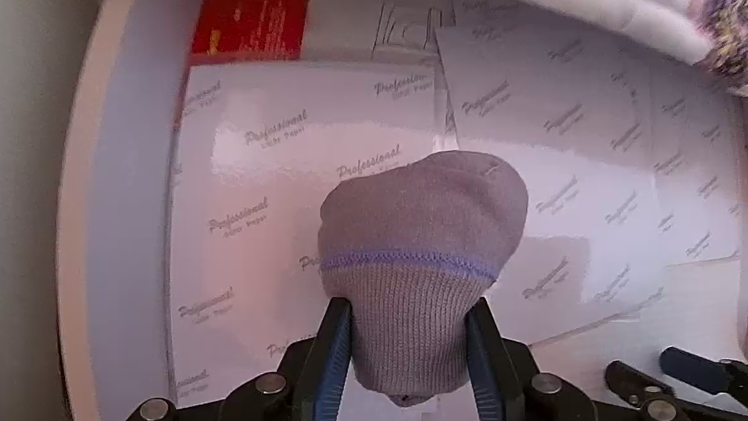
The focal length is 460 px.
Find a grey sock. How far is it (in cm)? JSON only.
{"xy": [413, 242], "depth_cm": 11.0}
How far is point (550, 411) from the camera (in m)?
0.070
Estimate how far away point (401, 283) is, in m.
0.107
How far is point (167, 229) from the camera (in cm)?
19.9
